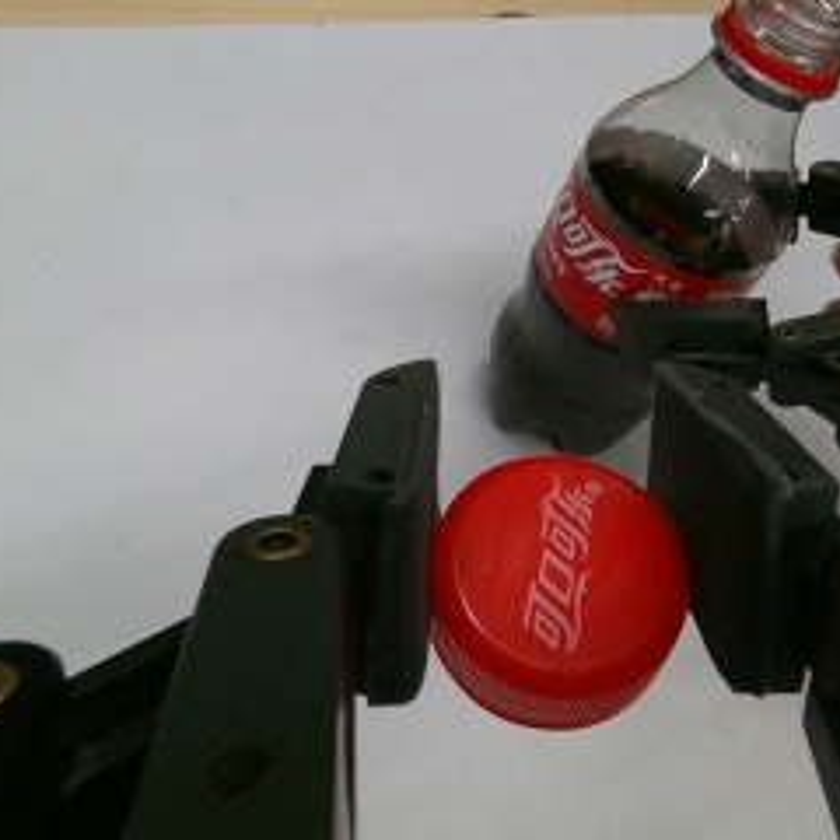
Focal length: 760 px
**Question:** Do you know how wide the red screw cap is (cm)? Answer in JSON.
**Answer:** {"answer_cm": 3.0}

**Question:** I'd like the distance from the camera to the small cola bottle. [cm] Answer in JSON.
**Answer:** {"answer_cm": 20.1}

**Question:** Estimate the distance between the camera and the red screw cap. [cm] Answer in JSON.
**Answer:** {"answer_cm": 8.4}

